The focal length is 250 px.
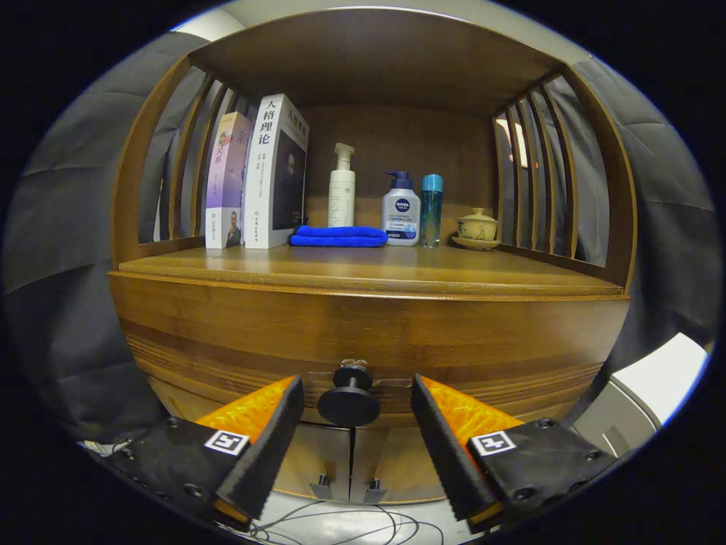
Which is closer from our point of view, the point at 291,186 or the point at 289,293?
the point at 289,293

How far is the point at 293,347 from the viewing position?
16.2 cm

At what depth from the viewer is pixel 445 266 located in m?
0.224

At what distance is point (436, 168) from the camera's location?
46.5 cm

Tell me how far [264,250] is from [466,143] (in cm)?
48.8

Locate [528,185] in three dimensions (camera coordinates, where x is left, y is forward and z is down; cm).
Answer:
(-28.1, 33.0, -17.6)

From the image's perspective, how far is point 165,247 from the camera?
0.251 meters

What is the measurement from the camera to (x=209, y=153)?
29.3 centimetres

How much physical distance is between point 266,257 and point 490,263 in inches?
9.45

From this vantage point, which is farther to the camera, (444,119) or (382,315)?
(444,119)

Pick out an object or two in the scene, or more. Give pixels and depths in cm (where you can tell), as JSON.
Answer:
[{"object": "shut drawer", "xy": [367, 337], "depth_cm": 15.8}, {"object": "knob", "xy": [349, 406], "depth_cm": 11.5}, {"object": "countertop", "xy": [373, 266]}, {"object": "blue cloth", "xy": [338, 236], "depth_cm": 34.3}, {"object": "small pot", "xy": [477, 225], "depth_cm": 38.8}]

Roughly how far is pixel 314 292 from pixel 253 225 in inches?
7.83

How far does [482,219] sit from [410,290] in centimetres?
30.8

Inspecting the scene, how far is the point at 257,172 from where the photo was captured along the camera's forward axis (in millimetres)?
279

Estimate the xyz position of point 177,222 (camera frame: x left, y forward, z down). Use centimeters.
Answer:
(26.0, 26.9, -8.3)

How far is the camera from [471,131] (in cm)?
43.5

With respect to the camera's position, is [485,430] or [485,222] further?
[485,222]

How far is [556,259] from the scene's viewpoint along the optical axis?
0.876ft
